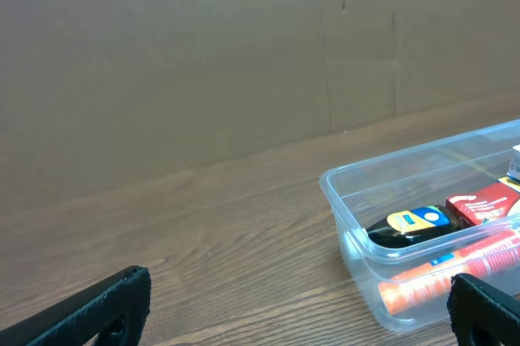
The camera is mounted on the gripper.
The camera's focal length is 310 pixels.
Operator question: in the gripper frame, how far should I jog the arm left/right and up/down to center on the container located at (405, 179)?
Move 11.4cm to the right and 7.8cm down.
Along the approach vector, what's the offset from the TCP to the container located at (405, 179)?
That'd be 22.5cm.
